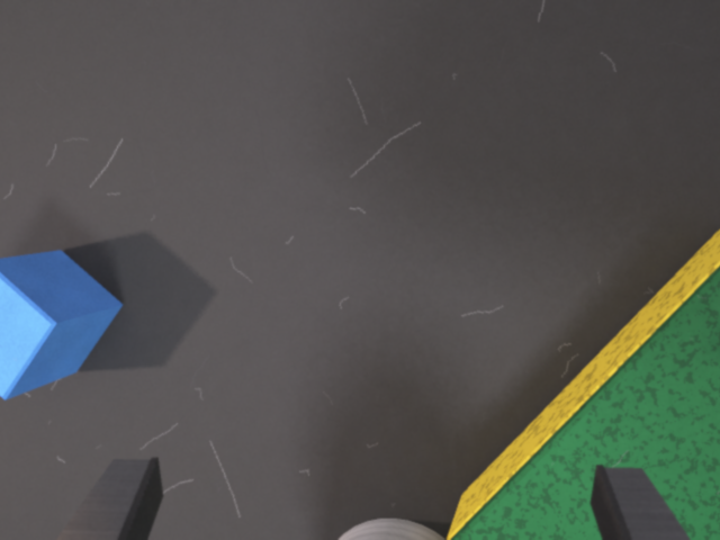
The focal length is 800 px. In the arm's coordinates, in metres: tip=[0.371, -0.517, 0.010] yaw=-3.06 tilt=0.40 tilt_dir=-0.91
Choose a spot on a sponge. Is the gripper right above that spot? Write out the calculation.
Sponge: pixel (692, 412)
Going straight down, the gripper lands at: (464, 343)
Error right in the image: about 0.054 m
Error up in the image: about -0.003 m
Image right, in the arm's axes = (cos(yaw), sin(yaw)) = (cos(-3.06), sin(-3.06)) = (-0.997, -0.082)
Image up, in the arm's axes = (-sin(yaw), cos(yaw)) = (0.082, -0.997)
Move = error right * image right + error up * image up = 0.054 * (-0.997, -0.082) + (-0.003) * (0.082, -0.997) = (-0.054, -0.001) m
New position = tip + move = (0.371, -0.517) + (-0.054, -0.001) = (0.317, -0.518) m
Distance to move = sqrt((-0.054)^2 + (-0.001)^2) = 0.054 m
Lined up (within 0.02 m)? 0.054 >= 0.02, so no
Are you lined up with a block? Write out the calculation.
Block: pixel (28, 321)
Going straight down, the gripper lands at: (464, 343)
Error right in the image: about -0.112 m
Error up in the image: about 0.007 m
Image right, in the arm's axes = (cos(yaw), sin(yaw)) = (cos(-3.06), sin(-3.06)) = (-0.997, -0.082)
Image up, in the arm's axes = (-sin(yaw), cos(yaw)) = (0.082, -0.997)
Move = error right * image right + error up * image up = -0.112 * (-0.997, -0.082) + 0.007 * (0.082, -0.997) = (0.112, 0.002) m
New position = tip + move = (0.371, -0.517) + (0.112, 0.002) = (0.483, -0.515) m
Distance to move = sqrt(0.112^2 + 0.002^2) = 0.112 m
Lined up (within 0.02 m)? 0.112 >= 0.02, so no
